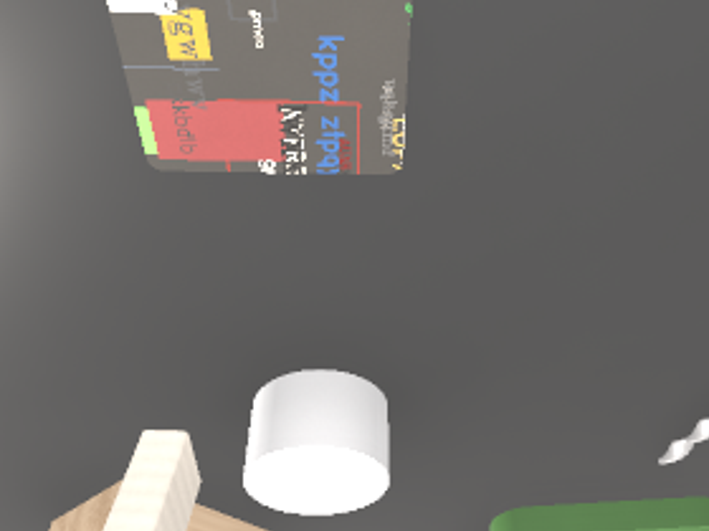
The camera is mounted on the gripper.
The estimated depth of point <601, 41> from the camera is 130 mm.
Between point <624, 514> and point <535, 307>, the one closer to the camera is point <535, 307>.
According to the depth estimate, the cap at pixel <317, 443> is 193 mm from the camera.
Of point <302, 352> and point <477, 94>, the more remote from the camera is point <302, 352>.
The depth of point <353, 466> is 201 mm.
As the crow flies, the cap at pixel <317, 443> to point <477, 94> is 103 mm.
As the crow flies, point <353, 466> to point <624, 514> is 129 mm.
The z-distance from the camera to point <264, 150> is 150 mm.
